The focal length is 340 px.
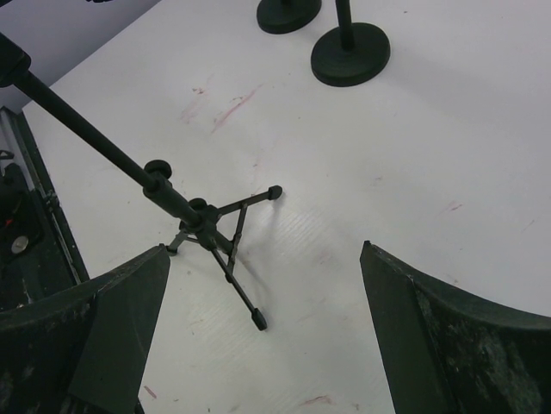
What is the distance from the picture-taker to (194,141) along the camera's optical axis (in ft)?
1.632

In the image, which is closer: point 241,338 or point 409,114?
point 241,338

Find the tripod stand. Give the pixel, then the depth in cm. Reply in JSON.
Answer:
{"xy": [219, 237], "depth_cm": 35.0}

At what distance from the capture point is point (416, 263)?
336 mm

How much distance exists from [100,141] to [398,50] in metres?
0.412

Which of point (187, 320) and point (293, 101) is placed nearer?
point (187, 320)

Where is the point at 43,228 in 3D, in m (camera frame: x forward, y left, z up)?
(0.512, 0.359, -0.029)

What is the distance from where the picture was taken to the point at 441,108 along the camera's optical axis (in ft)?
1.319

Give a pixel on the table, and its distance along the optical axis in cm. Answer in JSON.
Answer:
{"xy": [430, 128], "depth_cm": 39.4}

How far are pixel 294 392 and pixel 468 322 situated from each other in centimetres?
29.4

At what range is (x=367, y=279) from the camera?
14.0 cm

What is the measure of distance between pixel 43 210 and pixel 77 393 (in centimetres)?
55.6

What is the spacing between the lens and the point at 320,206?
394 mm

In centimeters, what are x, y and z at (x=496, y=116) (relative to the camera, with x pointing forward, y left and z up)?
(37.8, -24.7, 10.5)

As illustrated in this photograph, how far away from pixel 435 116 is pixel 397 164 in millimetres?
78

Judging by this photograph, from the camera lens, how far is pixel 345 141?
42.2 cm

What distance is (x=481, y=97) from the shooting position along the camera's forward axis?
39.3 cm

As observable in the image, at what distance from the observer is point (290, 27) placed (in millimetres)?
535

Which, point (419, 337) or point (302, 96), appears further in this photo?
point (302, 96)
